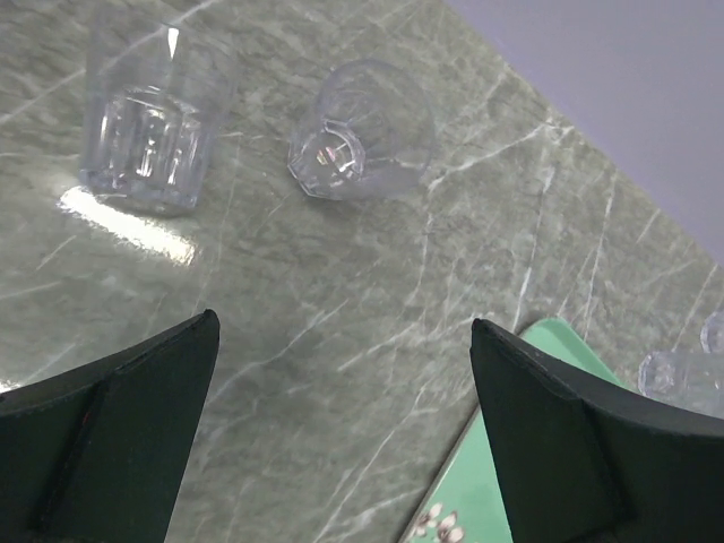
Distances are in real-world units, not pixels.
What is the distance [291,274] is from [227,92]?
0.462ft

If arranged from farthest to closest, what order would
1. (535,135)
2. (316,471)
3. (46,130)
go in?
(535,135), (316,471), (46,130)

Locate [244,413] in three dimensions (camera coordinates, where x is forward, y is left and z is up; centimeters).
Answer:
(32.8, 8.6, -10.3)

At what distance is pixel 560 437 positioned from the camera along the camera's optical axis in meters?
0.082

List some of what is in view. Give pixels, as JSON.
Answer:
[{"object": "upright glass", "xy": [147, 119]}]

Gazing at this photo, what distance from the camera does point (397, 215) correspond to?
1.255ft

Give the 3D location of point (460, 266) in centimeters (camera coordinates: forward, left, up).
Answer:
(41.3, -9.4, 0.7)

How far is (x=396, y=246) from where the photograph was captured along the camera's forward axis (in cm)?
38.2

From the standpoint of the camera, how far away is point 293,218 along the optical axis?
0.342 metres

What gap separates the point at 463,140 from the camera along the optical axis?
0.412 meters

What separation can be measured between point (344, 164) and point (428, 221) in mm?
92

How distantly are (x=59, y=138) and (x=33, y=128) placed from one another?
1.4 cm

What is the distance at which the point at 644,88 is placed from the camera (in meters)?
0.409

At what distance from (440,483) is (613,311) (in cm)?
28.8

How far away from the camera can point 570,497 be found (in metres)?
0.078

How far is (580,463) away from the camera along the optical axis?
0.074 metres

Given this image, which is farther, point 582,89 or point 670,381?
point 670,381

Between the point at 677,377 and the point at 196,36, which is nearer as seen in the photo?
the point at 196,36
